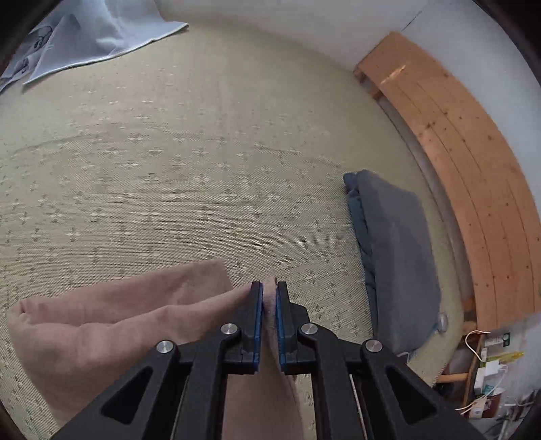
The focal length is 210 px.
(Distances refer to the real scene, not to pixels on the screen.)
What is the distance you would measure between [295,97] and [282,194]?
31.9 cm

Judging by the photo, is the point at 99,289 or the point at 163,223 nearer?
the point at 99,289

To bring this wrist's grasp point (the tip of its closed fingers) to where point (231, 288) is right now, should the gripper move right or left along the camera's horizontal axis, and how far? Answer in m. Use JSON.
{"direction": "left", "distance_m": 0.037}

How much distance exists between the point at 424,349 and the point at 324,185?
437 millimetres

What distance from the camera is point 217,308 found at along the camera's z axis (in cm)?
14.1

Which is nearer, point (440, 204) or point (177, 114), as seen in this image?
point (177, 114)

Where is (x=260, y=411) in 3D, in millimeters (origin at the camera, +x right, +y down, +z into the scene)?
(-5, 134, 115)

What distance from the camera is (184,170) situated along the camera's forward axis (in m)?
0.23

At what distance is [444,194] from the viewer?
2.015 ft

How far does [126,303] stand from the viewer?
0.14m

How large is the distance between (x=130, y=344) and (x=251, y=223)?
185 mm

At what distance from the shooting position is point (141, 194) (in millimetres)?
201

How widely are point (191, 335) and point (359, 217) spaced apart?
291mm

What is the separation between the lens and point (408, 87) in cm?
63.1

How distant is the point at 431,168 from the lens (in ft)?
2.13

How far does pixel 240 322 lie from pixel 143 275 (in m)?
0.14

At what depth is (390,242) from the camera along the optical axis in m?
0.27

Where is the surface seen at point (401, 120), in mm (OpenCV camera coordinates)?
(659, -559, 743)

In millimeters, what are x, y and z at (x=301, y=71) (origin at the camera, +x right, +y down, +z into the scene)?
(118, -553, 540)

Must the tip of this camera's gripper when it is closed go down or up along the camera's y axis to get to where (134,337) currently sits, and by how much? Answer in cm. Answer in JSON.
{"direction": "down", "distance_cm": 3.9}

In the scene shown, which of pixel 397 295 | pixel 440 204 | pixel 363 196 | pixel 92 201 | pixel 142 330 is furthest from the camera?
pixel 440 204

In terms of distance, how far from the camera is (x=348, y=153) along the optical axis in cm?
42.0

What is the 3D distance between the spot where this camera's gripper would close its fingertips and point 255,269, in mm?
99

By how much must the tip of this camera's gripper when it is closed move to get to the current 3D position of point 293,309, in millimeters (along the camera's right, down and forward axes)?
(13, 1, -37)

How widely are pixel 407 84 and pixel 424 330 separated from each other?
3.439 ft

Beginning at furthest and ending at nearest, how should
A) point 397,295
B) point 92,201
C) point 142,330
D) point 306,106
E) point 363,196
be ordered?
point 306,106 > point 363,196 > point 397,295 > point 92,201 > point 142,330

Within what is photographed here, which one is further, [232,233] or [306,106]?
[306,106]
